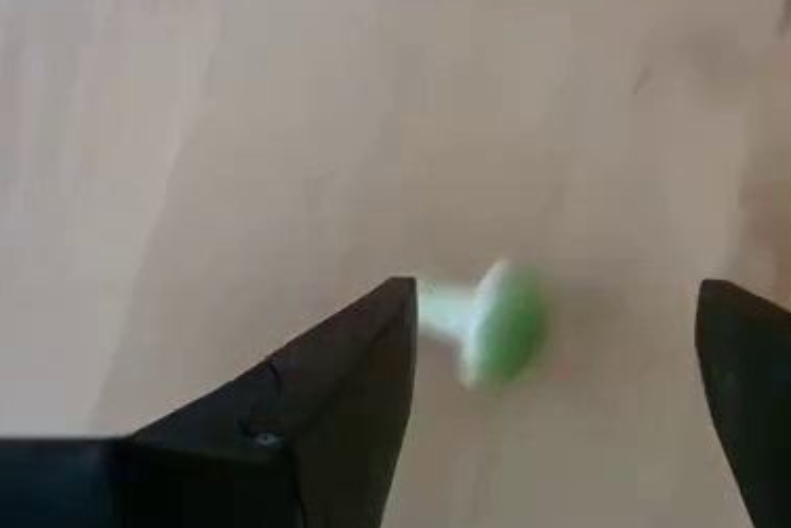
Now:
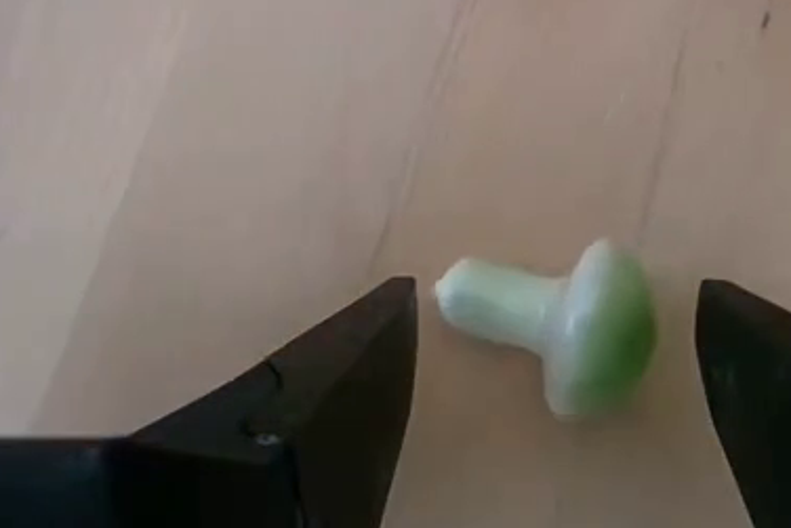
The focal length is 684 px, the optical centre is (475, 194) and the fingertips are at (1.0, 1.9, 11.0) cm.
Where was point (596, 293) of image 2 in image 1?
[496, 298]
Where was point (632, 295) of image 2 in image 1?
[523, 299]
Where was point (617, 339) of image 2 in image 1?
[514, 332]
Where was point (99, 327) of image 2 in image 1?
[139, 336]
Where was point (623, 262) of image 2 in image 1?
[517, 276]
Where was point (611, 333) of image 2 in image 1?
[508, 328]
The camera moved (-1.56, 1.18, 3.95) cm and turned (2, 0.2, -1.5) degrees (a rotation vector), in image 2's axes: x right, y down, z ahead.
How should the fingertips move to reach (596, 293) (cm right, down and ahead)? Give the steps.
Match in image 1: (496, 298)
Lens distortion: small
With the camera's turn undone = (496, 298) rotated by (-2, -0.2, 1.5) degrees = (491, 323)
Parallax in x = 491 - 596 = -105 px
Pixels from centre = 491 - 475 = 16 px
Depth = (focal length * move right - pixels from centre * move ahead) / parallax = (684 * (-1.56) - 16 * 3.95) / (-105) = (-1067.04 - 63.2) / (-105) = -1130.24 / (-105) = 10.8 cm
Right of the camera = (x - centre x) * depth / focal length = (596 - 475) * 10.8 / 684 = 1.9 cm
Down from the camera = (y - centre y) * depth / focal length = (293 - 194) * 10.8 / 684 = 1.6 cm
Offset = (right, down, depth) - fingertips = (1.9, 1.6, 10.8) - (1.0, 1.9, 11.0) = (0.9, -0.3, -0.2) cm
Would closing now pinch that exact spot? yes
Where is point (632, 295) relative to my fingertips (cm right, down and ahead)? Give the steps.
Match in image 1: (523, 299)
Lens distortion: small
With the camera's turn undone = (523, 299) rotated by (-2, -0.2, 1.5) degrees = (518, 325)
Parallax in x = 518 - 632 = -114 px
Pixels from centre = 518 - 475 = 43 px
Depth = (focal length * move right - pixels from centre * move ahead) / parallax = (684 * (-1.56) - 43 * 3.95) / (-114) = (-1067.04 - 169.85) / (-114) = -1236.89 / (-114) = 10.8 cm
Right of the camera = (x - centre x) * depth / focal length = (632 - 475) * 10.8 / 684 = 2.5 cm
Down from the camera = (y - centre y) * depth / focal length = (295 - 194) * 10.8 / 684 = 1.6 cm
Offset = (right, down, depth) - fingertips = (2.5, 1.6, 10.8) - (1.0, 1.9, 11.0) = (1.5, -0.3, -0.2) cm
Would closing now pinch that exact spot? yes
